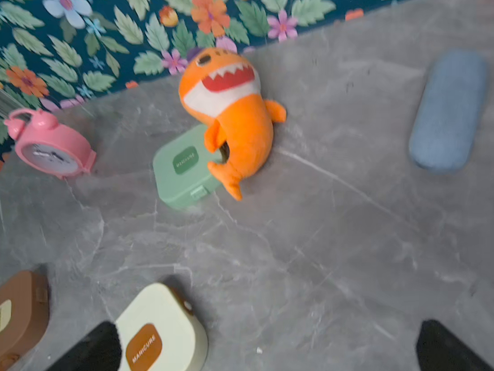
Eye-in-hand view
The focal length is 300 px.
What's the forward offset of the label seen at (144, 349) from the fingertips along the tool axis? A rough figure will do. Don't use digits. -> fifteen centimetres
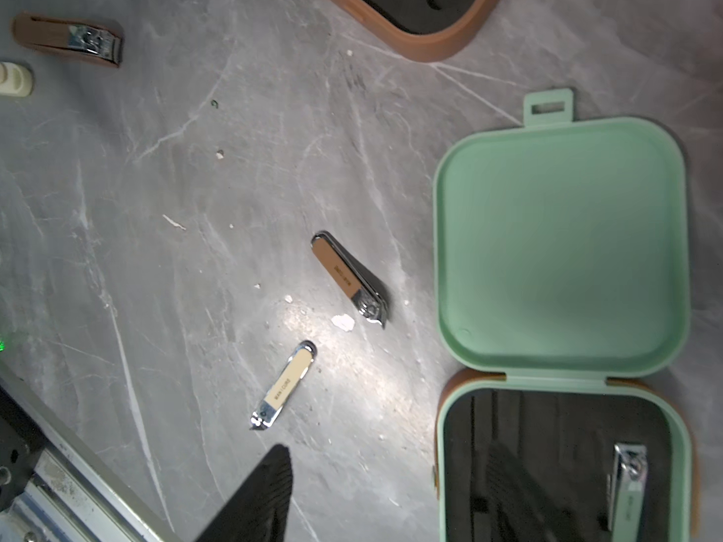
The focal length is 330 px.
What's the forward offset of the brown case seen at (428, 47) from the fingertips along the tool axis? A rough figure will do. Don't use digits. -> twelve centimetres
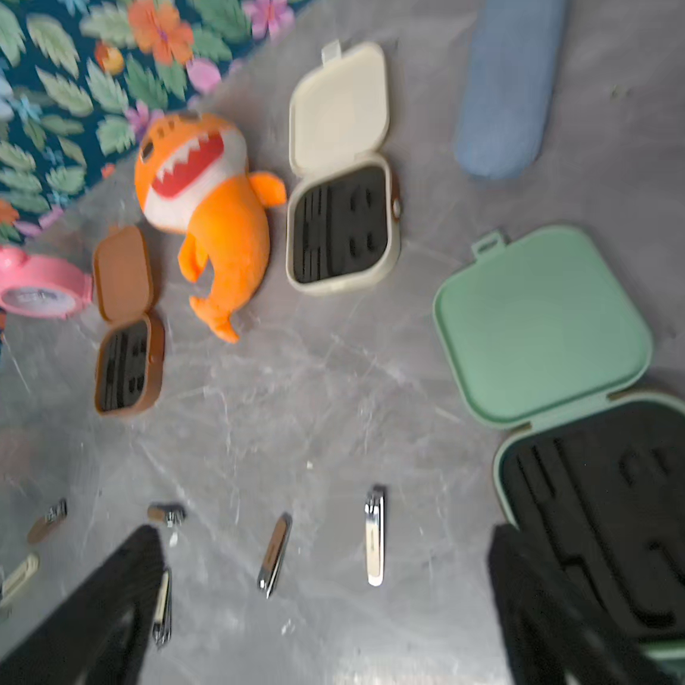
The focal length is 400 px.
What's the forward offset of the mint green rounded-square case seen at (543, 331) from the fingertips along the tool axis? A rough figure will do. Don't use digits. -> sixteen centimetres
